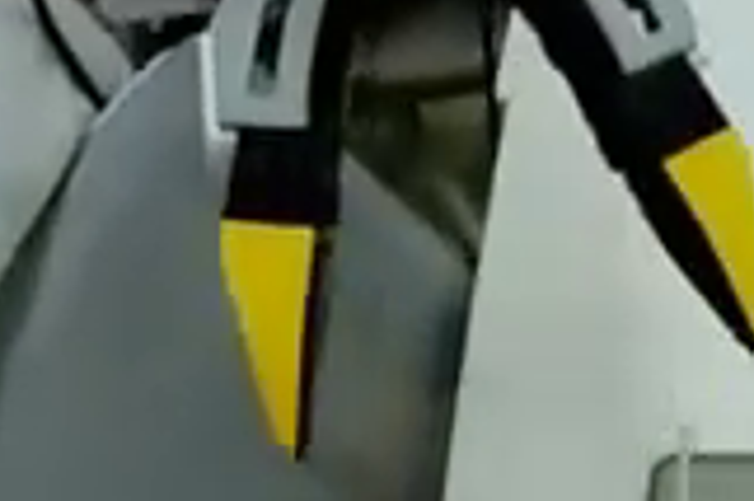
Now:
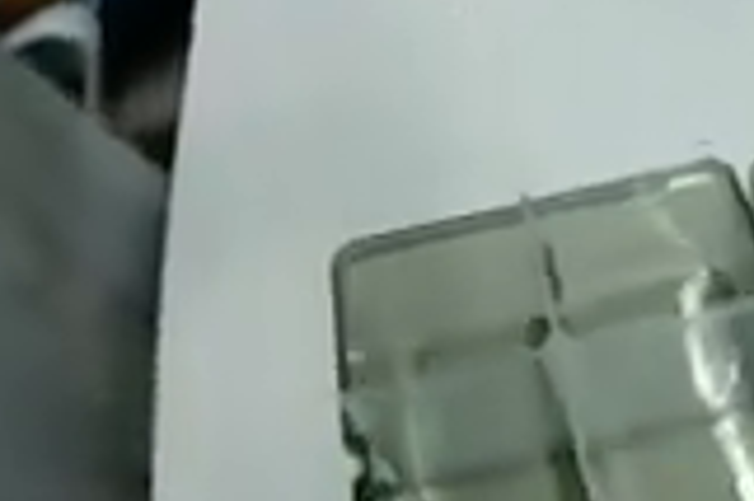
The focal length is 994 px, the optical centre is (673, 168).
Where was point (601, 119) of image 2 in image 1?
out of view
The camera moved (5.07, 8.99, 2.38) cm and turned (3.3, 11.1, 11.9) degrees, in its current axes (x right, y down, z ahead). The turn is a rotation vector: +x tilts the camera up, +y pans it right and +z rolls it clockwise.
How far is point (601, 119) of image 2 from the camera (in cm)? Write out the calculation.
Same point in image 1: out of view, so can't triangulate
Estimated depth ≈ 35.6 cm
